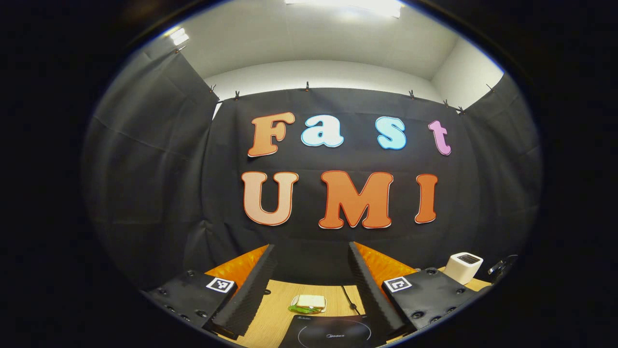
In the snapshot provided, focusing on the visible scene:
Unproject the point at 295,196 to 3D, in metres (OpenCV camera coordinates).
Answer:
(-0.061, 0.112, 0.709)

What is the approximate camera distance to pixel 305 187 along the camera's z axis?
71.2cm

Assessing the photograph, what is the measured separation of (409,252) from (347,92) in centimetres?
116.6

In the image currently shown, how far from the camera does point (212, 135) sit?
34.31 inches

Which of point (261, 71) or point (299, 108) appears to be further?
point (261, 71)

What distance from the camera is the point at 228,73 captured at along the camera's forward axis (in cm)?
216.3

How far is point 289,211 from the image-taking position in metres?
0.692

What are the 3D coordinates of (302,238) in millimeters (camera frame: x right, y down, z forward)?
(-28, 334, 664)

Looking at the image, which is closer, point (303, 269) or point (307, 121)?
point (303, 269)

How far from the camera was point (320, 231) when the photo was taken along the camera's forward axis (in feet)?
2.164

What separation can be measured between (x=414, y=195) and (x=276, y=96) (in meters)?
1.153

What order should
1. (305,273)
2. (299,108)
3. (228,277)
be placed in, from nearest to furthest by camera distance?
(228,277) → (305,273) → (299,108)

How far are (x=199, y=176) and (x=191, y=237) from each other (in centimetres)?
40.0

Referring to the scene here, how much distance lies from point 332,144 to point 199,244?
3.042 feet

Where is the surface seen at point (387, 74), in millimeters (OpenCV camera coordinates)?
(1331, -1931, 1760)

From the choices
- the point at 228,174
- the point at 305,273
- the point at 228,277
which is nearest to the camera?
the point at 228,277

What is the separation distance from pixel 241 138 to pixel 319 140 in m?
0.484

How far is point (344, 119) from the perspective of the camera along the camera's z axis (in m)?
0.803

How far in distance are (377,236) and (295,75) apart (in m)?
2.553

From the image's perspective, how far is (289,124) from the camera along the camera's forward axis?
0.846 m

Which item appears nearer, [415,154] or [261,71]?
[415,154]

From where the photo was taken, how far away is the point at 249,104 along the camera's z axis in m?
0.989

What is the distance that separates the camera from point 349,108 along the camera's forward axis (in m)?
0.829
